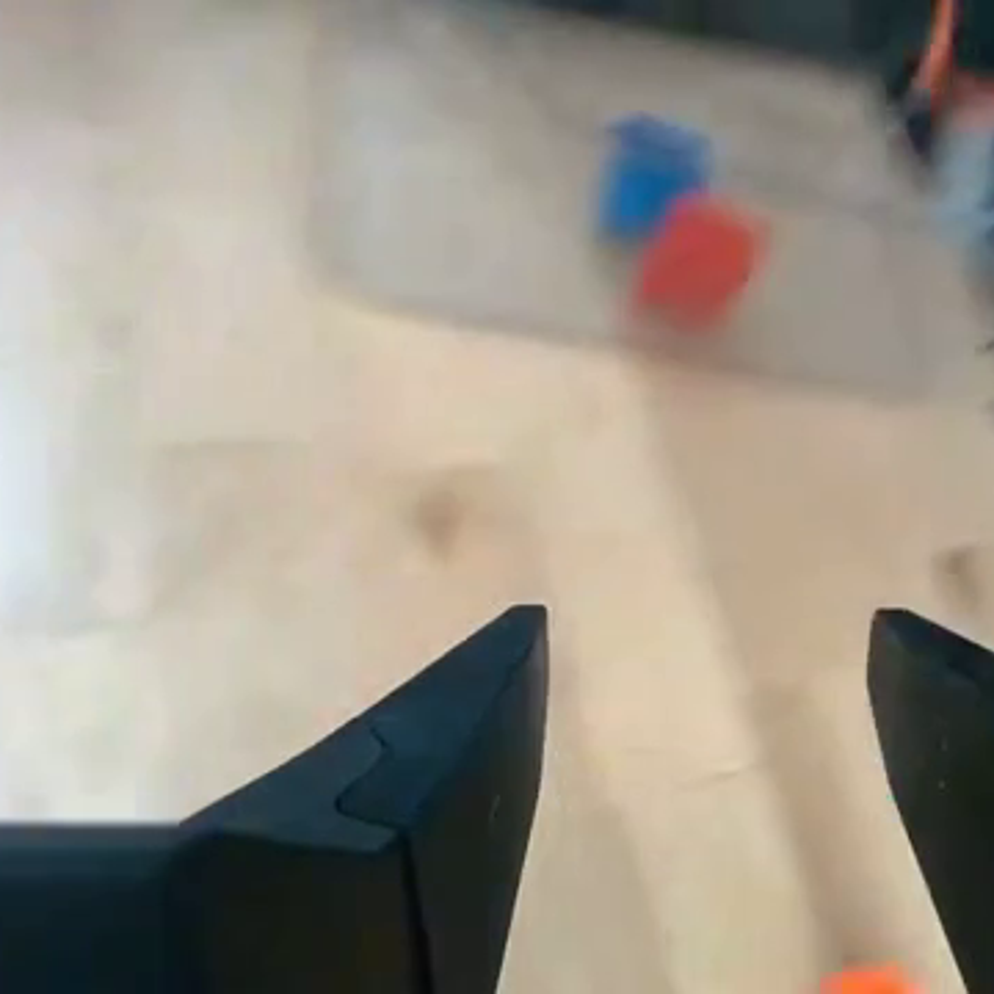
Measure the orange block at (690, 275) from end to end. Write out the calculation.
Real span ≈ 4.2 cm
Edge pixels: (669, 319), (725, 206)
Span in pixels = √((725 − 669)² + (319 − 206)²) = 126 px
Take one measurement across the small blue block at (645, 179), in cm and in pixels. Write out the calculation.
Real span ≈ 3.4 cm
Edge pixels: (606, 173), (702, 189)
Span in pixels = √((702 − 606)² + (189 − 173)²) = 97 px
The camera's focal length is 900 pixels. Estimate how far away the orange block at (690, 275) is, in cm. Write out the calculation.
Distance from the camera = focal length × real span / span in pixels = 900 × 4.2 / 126 = 30.0 cm
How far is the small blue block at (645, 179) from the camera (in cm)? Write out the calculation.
Distance from the camera = focal length × real span / span in pixels = 900 × 3.4 / 97 = 31.5 cm
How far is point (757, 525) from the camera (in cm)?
28.2
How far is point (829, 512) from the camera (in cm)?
29.8
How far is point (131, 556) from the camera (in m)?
0.203
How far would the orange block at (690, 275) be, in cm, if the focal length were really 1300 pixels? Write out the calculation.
Distance from the camera = focal length × real span / span in pixels = 1300 × 4.2 / 126 = 43.3 cm
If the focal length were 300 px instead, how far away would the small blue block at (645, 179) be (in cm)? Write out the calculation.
Distance from the camera = focal length × real span / span in pixels = 300 × 3.4 / 97 = 10.5 cm
